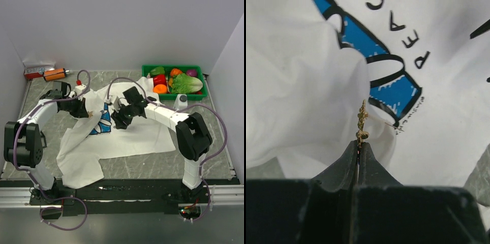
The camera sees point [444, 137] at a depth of 11.2 inches.
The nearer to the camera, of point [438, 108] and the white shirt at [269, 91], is the white shirt at [269, 91].
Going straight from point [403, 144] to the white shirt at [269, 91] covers 6.8 inches.
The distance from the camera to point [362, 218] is 1.2 inches.
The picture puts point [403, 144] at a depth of 10.5 inches.
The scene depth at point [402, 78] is 10.1 inches.
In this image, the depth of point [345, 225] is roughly 2.4 inches.
